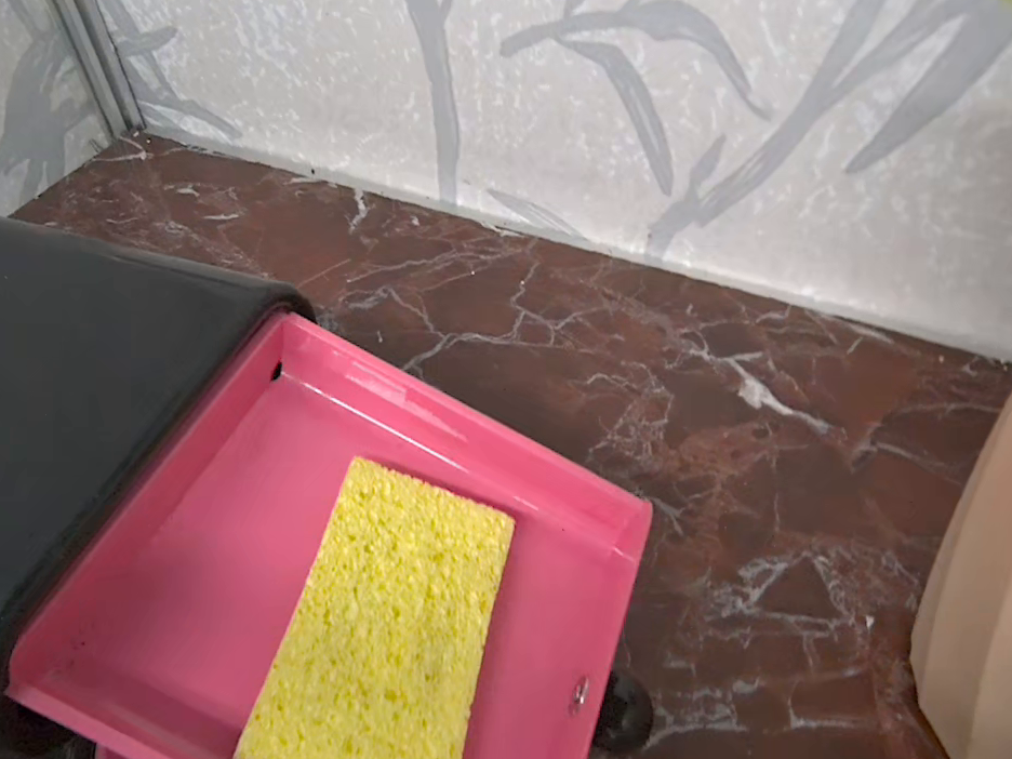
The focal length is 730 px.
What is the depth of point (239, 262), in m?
0.617
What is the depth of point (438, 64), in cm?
61.3
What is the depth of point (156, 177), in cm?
70.2
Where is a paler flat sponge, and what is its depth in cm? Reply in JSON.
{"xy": [378, 656], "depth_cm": 27.6}
